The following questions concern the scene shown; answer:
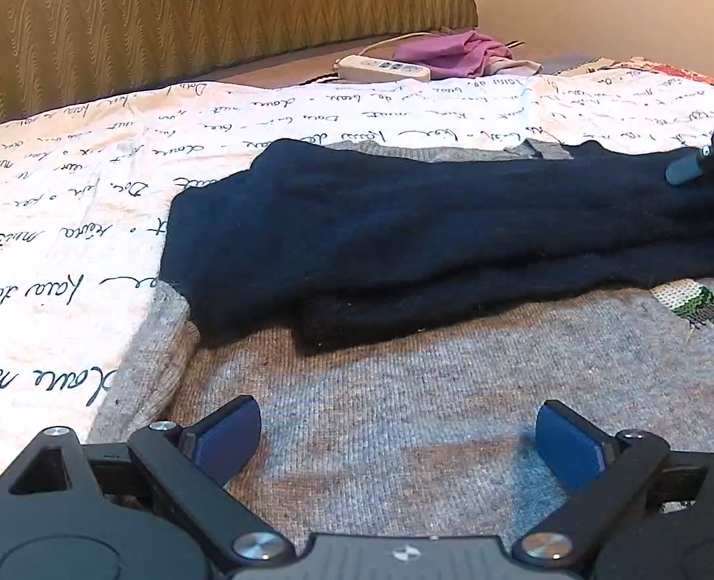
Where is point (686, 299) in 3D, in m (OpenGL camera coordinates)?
(0.158, -0.004, -0.199)

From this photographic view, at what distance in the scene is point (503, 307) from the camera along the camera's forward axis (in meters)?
0.201

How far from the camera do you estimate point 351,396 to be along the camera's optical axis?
161mm

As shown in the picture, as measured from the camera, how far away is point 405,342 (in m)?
0.185

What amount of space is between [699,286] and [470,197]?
131 millimetres

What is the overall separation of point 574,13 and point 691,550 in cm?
213.3

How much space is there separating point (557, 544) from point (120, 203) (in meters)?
0.329

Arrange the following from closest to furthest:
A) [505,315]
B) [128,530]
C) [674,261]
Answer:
[128,530], [505,315], [674,261]

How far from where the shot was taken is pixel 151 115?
48.8 cm

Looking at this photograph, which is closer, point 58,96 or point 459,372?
point 459,372

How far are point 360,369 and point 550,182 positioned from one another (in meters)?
0.174

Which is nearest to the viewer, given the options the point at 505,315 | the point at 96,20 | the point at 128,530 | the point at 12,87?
the point at 128,530

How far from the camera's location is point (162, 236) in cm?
26.7

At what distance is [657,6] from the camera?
1413 mm

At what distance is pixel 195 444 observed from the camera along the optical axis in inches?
4.17

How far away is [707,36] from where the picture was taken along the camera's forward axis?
4.406ft

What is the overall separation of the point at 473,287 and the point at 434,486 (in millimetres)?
96

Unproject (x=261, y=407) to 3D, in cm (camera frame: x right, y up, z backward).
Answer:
(-3.2, -3.8, -15.6)

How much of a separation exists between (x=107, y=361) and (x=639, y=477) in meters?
0.189

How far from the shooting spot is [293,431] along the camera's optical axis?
0.149 m

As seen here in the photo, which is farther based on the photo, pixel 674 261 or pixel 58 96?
pixel 58 96

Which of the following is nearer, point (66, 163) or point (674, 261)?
point (674, 261)

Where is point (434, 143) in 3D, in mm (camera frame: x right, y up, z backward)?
(61, 118, -380)
